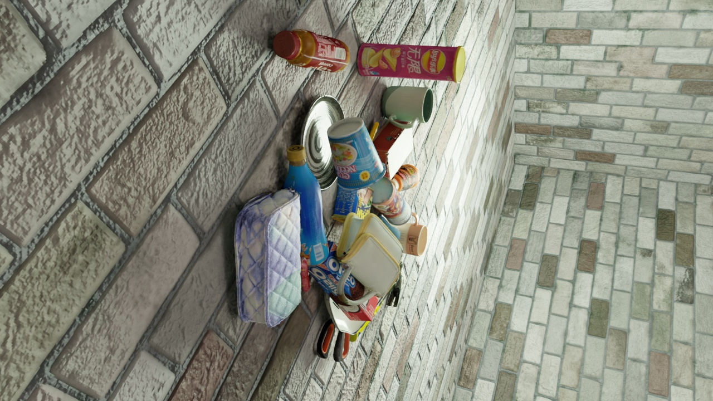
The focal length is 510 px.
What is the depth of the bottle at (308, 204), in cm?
87.7
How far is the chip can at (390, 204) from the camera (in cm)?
122.2
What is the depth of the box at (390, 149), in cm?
121.9
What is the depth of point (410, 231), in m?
1.306
